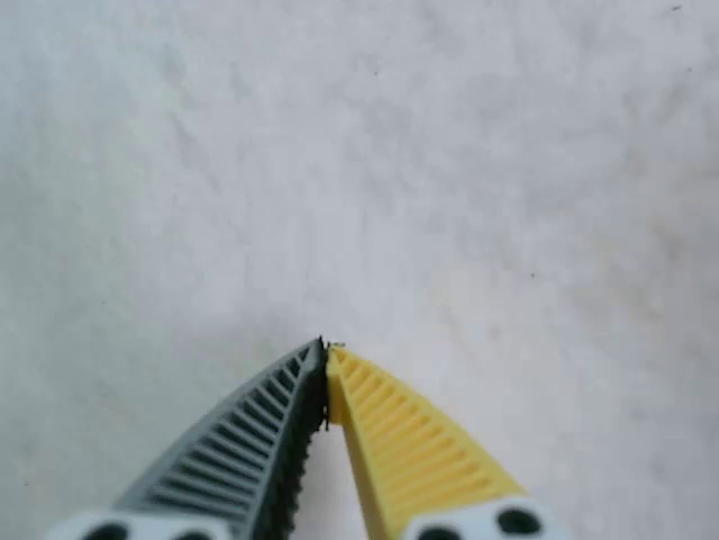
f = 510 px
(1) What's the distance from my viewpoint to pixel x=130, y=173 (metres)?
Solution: around 0.160 metres
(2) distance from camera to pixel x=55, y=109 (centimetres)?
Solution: around 16.6 centimetres
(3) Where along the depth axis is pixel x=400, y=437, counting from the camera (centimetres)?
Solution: around 9.8 centimetres
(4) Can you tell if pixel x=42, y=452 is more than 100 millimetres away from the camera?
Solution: yes
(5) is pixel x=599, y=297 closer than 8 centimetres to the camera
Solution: no
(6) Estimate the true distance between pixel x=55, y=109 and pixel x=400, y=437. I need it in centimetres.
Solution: around 15.2 centimetres
